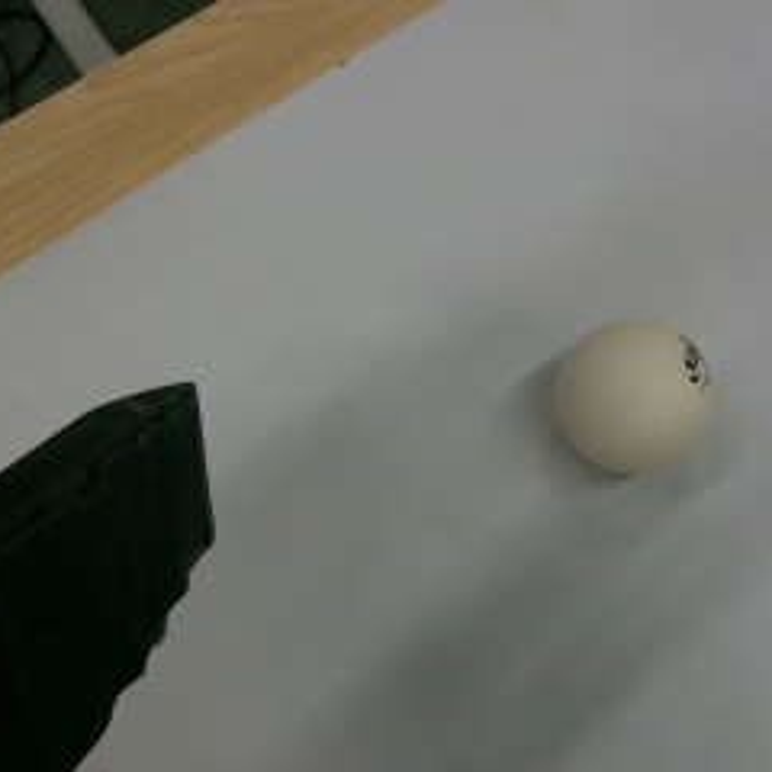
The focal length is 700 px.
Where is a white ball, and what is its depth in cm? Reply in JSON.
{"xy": [635, 381], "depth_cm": 16.6}
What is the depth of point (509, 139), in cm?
24.7
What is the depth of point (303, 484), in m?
0.200
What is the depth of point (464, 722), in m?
0.172
